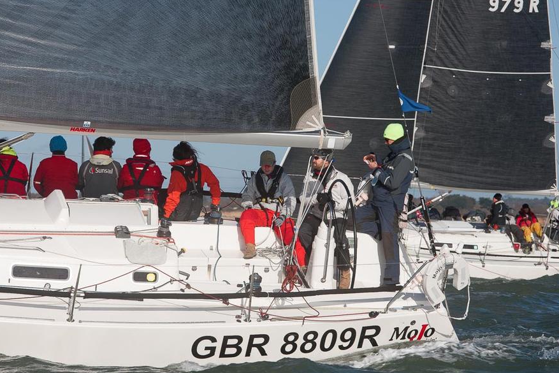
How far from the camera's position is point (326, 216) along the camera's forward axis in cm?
1374

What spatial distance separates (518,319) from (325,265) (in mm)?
5699

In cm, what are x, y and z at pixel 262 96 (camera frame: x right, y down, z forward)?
(-15, -78, 1351)

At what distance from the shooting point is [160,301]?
11.6m

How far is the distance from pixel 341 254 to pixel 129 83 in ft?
7.57

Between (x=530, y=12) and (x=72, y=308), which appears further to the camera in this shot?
(x=530, y=12)

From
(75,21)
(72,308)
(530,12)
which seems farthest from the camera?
(530,12)

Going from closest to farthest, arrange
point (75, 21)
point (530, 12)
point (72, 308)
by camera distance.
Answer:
1. point (72, 308)
2. point (75, 21)
3. point (530, 12)

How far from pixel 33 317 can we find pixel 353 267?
10.0 ft

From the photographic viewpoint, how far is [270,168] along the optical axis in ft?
49.9

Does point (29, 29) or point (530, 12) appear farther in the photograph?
point (530, 12)

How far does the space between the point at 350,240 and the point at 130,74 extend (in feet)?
13.3

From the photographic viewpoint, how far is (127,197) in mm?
15804

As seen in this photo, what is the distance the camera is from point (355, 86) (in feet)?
104

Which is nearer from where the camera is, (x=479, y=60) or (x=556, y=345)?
(x=556, y=345)

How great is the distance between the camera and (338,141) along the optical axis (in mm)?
13364

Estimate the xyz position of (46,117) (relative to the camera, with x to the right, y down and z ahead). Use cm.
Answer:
(-191, -56, 1273)

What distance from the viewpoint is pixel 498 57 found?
3244cm

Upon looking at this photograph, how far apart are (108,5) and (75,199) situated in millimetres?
2568

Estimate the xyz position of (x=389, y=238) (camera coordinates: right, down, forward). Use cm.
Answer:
(96, 45, 1363)

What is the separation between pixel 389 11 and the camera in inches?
1283

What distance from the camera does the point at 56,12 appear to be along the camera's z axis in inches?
501

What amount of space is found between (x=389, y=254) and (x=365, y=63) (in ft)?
60.6
